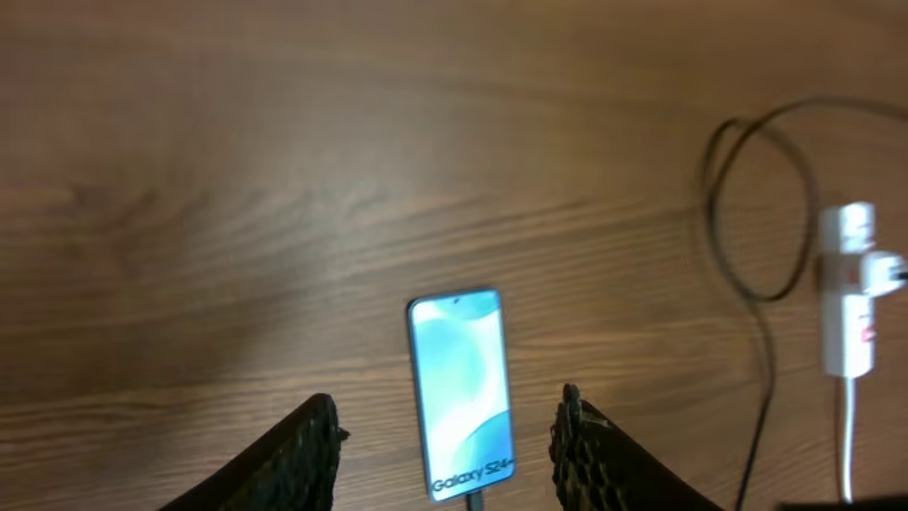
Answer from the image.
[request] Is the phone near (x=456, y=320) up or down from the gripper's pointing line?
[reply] Down.
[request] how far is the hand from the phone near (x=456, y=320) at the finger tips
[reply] 26.1 cm.
